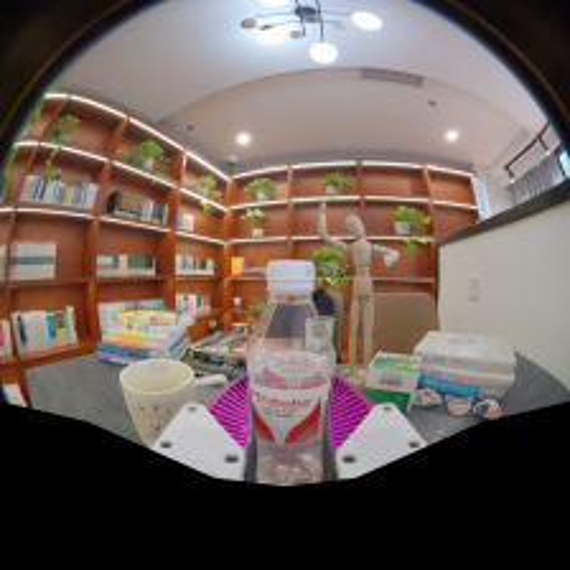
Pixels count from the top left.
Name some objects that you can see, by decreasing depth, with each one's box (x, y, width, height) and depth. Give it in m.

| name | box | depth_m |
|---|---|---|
| green potted plant | [242, 209, 25, 28] | 2.430 |
| green potted plant | [244, 178, 33, 23] | 2.360 |
| green potted plant | [313, 247, 36, 43] | 2.178 |
| green potted plant | [323, 173, 26, 23] | 2.137 |
| stacked book | [176, 254, 38, 21] | 2.027 |
| stacked book | [178, 211, 15, 21] | 1.981 |
| green potted plant | [394, 206, 36, 48] | 1.897 |
| stacked book | [107, 191, 61, 33] | 1.242 |
| stacked book | [97, 254, 58, 23] | 1.236 |
| beige chair | [374, 293, 66, 61] | 0.913 |
| stacked book | [97, 308, 96, 56] | 0.440 |
| wooden mannequin figure | [318, 204, 82, 183] | 0.379 |
| green and white box | [364, 351, 56, 61] | 0.289 |
| white mug | [120, 359, 106, 89] | 0.217 |

